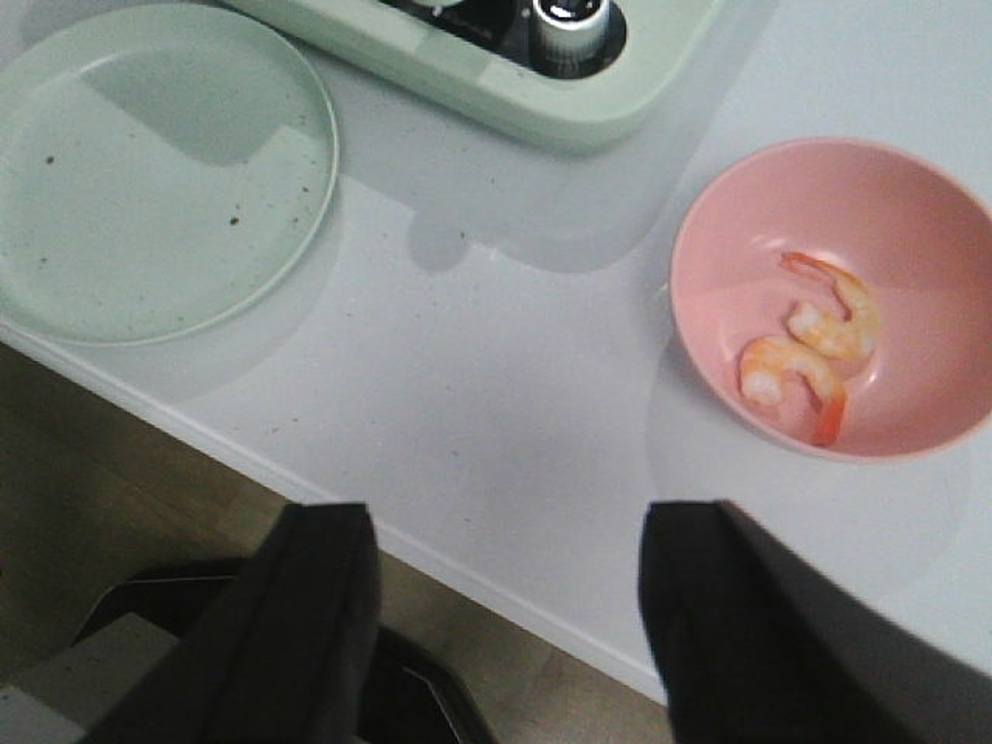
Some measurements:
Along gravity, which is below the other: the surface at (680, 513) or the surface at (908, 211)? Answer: It's the surface at (908, 211).
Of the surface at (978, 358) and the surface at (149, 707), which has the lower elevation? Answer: The surface at (978, 358) is lower.
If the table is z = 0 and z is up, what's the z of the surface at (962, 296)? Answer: Its height is 37mm.
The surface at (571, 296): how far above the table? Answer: It's 0mm up.
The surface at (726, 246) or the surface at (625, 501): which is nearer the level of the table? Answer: It's the surface at (625, 501).
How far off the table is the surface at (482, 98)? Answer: Its height is 51mm.
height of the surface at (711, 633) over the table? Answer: Its height is 244mm.
